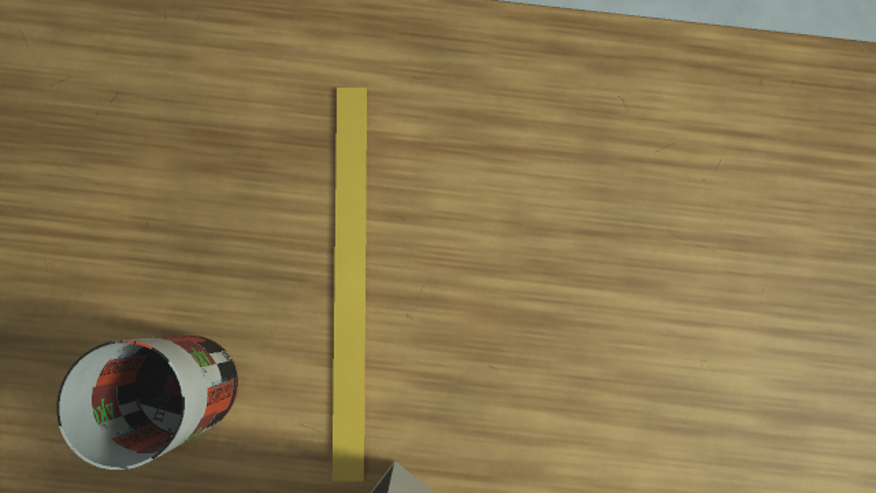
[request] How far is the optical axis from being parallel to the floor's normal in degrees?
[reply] 6 deg
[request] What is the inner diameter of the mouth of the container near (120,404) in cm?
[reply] 5.6 cm
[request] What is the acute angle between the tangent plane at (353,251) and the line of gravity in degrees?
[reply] 90 deg
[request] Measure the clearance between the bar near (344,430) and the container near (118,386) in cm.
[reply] 5.6 cm
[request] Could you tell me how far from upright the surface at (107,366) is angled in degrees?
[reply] 0 deg
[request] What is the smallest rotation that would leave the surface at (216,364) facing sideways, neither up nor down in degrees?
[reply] 1 deg
